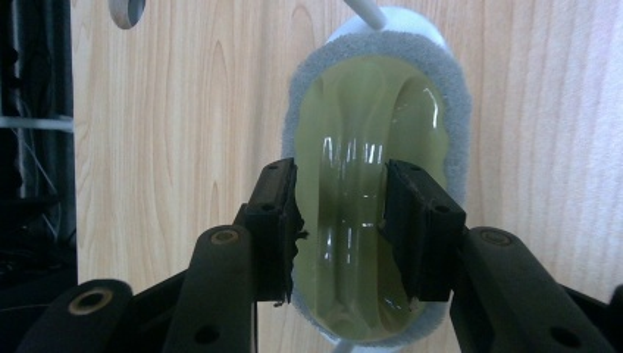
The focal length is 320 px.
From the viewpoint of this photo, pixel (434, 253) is 8 cm away.
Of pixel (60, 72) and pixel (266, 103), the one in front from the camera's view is pixel (266, 103).
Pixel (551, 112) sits 14 cm from the camera.
